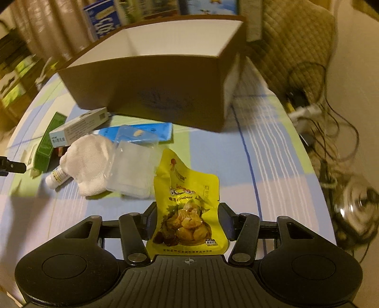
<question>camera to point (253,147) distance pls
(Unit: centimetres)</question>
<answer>23.0 centimetres</answer>
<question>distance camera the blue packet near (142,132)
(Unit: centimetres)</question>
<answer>24.9 centimetres</answer>
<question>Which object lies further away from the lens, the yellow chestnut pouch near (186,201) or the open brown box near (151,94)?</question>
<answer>the open brown box</answer>
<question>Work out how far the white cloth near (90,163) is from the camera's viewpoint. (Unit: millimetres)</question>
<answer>207 millimetres</answer>
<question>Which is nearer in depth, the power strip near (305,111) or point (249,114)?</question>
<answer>point (249,114)</answer>
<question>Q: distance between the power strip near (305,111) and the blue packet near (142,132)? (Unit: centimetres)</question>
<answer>54.1 centimetres</answer>
